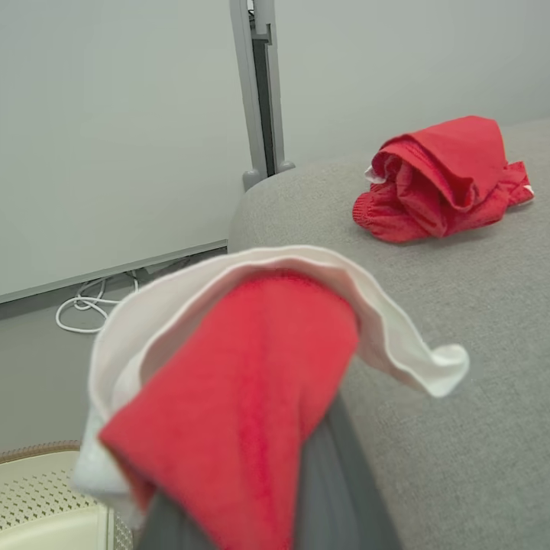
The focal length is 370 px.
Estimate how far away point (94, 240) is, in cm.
79.3
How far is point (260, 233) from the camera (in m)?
0.42
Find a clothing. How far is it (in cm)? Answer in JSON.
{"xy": [447, 186], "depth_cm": 27.9}
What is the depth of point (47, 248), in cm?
77.4
